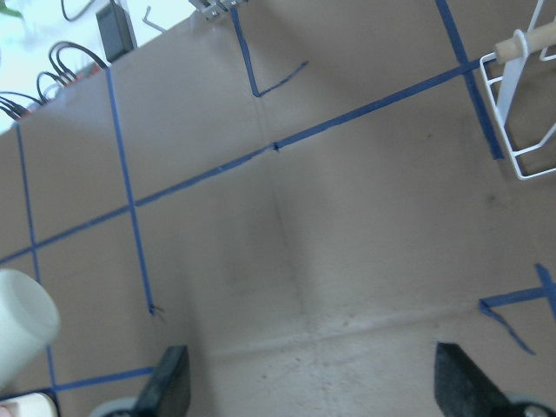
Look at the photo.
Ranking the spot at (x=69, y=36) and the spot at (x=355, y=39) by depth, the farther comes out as the spot at (x=69, y=36).
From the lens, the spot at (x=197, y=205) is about 56.3 cm away.
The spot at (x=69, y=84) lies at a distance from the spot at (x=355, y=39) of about 51.0 cm.
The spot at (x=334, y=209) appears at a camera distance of 47.9 cm.
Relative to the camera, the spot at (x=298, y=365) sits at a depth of 48.4 cm.
